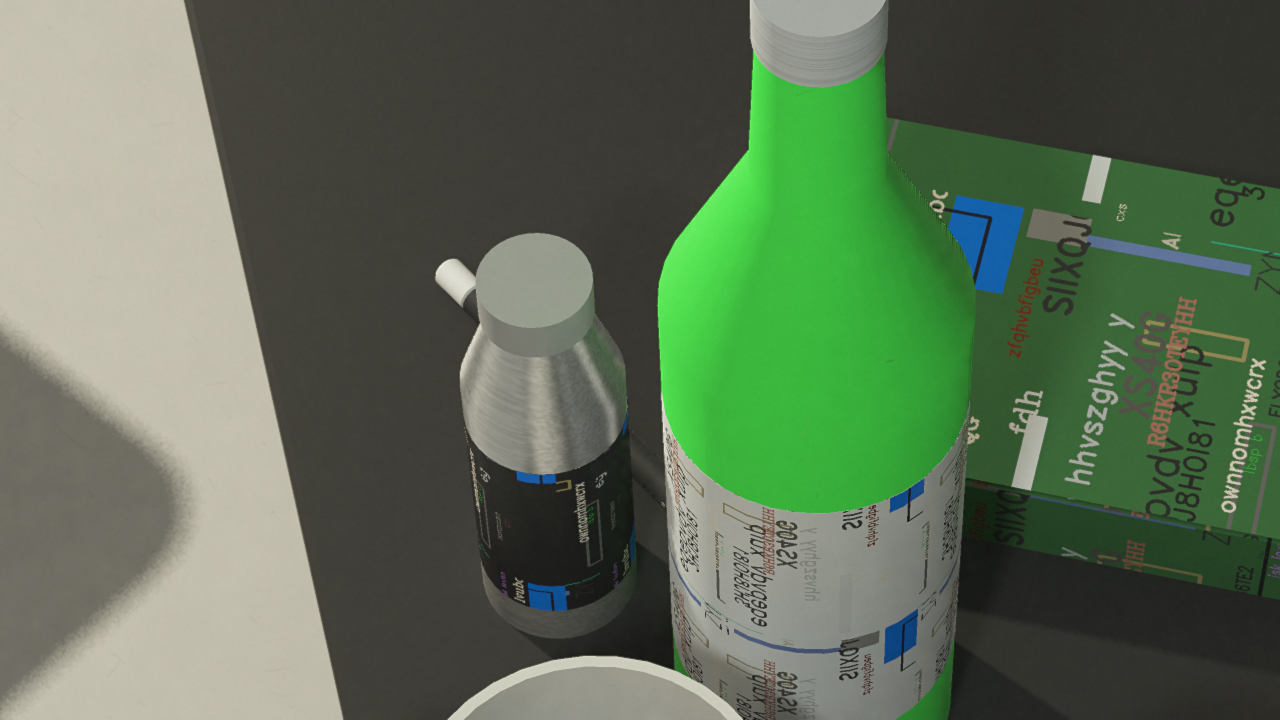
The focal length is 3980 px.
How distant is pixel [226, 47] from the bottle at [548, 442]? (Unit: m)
0.26
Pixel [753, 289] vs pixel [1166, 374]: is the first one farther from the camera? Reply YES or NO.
NO
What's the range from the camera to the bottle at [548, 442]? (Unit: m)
1.03
